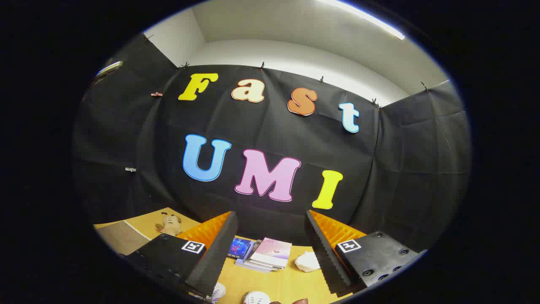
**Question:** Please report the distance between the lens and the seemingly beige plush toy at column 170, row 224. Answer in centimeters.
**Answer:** ~51.0 centimeters

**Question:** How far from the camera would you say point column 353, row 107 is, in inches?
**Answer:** ~37.1 inches

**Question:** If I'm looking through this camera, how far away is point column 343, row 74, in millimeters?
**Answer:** ~1015 millimeters

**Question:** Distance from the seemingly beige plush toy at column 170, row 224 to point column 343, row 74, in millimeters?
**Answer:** ~1937 millimeters

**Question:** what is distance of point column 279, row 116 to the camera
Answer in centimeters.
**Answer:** ~88.4 centimeters

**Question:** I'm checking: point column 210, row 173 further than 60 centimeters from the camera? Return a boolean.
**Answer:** true

